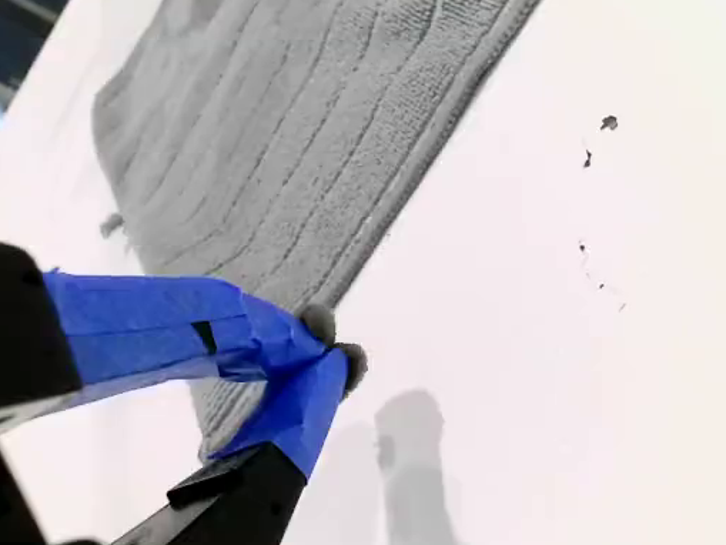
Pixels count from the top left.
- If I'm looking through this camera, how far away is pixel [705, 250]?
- Approximately 11.2 centimeters.
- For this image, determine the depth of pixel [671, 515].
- It's about 10.4 centimeters away.
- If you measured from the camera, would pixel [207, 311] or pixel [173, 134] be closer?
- Pixel [207, 311] is closer.
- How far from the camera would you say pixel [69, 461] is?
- Its depth is about 30.6 centimeters.
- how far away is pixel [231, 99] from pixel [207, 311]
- Roughly 21.3 centimeters in a straight line.
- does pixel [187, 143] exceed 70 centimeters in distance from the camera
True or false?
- false
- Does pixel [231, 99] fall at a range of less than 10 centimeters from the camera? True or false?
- false
